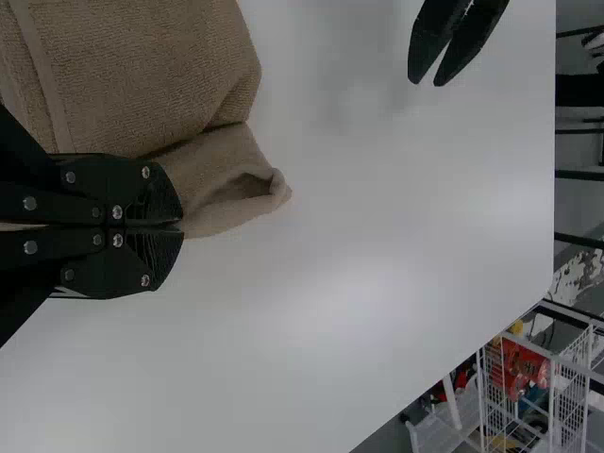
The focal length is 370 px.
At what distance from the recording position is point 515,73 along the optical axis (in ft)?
1.774

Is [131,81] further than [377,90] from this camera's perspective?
No

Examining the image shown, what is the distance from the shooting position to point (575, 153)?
2.311m

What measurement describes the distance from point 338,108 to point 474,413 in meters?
2.064

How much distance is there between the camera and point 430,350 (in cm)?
54.9

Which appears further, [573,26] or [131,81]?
[573,26]

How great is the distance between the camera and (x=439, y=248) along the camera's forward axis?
518mm

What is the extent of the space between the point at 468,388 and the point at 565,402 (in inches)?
18.50

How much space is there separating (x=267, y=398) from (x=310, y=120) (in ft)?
1.006

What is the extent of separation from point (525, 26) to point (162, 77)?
1.747 ft

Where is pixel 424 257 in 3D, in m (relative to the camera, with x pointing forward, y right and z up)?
(0.505, 0.160, -0.045)

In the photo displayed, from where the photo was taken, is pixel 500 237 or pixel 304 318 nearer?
pixel 304 318

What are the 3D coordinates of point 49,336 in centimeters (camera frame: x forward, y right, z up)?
(29.2, -20.4, -8.9)

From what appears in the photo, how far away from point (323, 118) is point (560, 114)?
2.350 m

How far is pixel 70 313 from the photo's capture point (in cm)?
29.7

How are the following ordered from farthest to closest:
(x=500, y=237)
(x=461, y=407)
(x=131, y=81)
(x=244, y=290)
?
(x=461, y=407), (x=500, y=237), (x=244, y=290), (x=131, y=81)

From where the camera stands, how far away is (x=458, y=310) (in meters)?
0.567

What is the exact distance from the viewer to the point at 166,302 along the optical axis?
0.336 metres

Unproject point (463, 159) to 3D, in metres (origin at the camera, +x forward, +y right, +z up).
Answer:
(0.513, 0.218, 0.091)

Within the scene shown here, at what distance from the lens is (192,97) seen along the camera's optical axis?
10.59 inches

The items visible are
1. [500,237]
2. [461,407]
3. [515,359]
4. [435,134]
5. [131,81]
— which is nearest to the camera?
[131,81]

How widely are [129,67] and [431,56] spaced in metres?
0.239

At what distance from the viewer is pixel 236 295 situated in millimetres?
371
